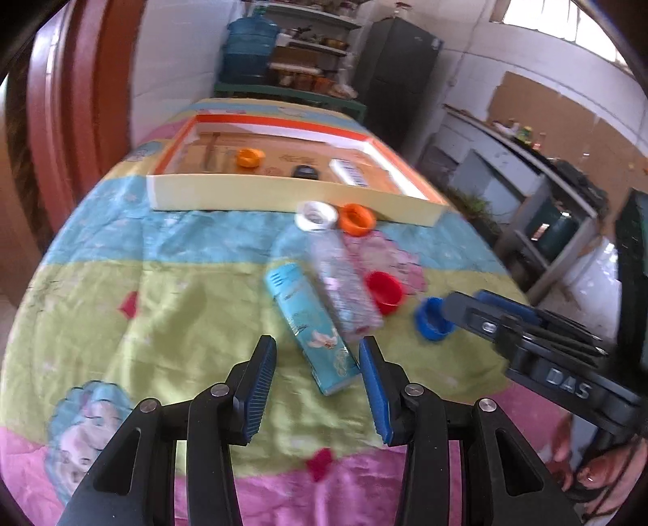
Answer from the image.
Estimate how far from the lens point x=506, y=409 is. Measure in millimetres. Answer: 130 mm
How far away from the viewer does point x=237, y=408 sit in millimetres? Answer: 68 mm
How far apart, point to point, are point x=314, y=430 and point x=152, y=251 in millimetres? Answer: 153 mm
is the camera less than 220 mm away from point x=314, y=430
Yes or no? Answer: Yes
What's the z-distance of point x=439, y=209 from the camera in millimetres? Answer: 262 mm
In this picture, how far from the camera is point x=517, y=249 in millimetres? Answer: 1089 mm
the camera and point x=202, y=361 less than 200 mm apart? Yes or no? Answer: Yes
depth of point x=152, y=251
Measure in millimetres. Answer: 147 mm
